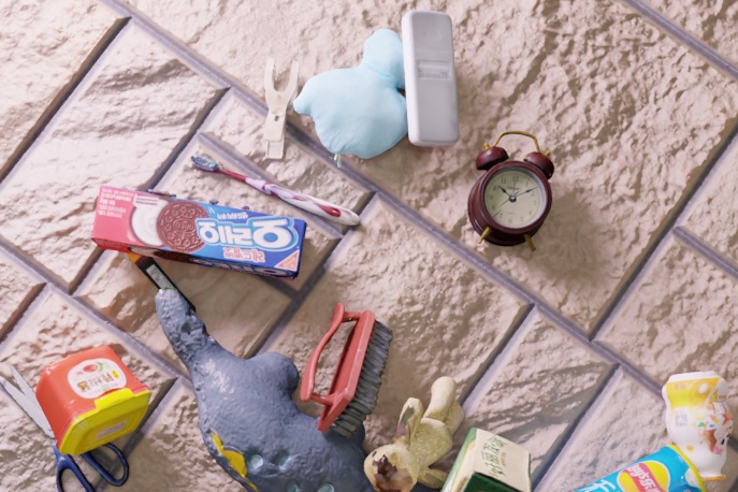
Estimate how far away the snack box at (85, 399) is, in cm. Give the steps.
Opposite edges: (50, 427), (148, 387)
True span parallel to the image plane ≈ 10.3 cm
Span in pixels = √((148 − 50)² + (427 − 387)²) = 106 px
Focal length ≈ 990 px
Depth = focal length × true span ÷ span in pixels = 990 × 10.3 ÷ 106 = 96.2 cm
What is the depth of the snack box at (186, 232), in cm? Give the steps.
Opposite edges: (93, 216), (301, 250)
True span parallel to the image plane ≈ 21.1 cm
Span in pixels = √((301 − 93)² + (250 − 216)²) = 211 px
Depth = focal length × true span ÷ span in pixels = 990 × 21.1 ÷ 211 = 99.0 cm
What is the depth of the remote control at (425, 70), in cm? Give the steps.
Opposite edges: (424, 10), (435, 146)
True span parallel to the image plane ≈ 13.9 cm
Span in pixels = √((435 − 424)² + (146 − 10)²) = 136 px
Depth = focal length × true span ÷ span in pixels = 990 × 13.9 ÷ 136 = 101.2 cm
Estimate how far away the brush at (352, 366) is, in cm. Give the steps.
Opposite edges: (371, 312), (321, 431)
True span parallel to the image plane ≈ 12.6 cm
Span in pixels = √((371 − 321)² + (431 − 312)²) = 129 px
Depth = focal length × true span ÷ span in pixels = 990 × 12.6 ÷ 129 = 96.7 cm
